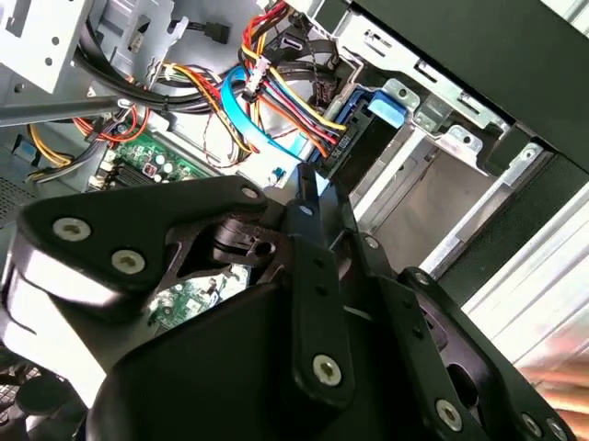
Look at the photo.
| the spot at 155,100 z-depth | 27 centimetres. |
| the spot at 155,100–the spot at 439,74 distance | 20 centimetres. |
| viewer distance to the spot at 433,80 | 15 centimetres. |
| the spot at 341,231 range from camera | 13 centimetres. |
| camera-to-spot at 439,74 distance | 14 centimetres. |
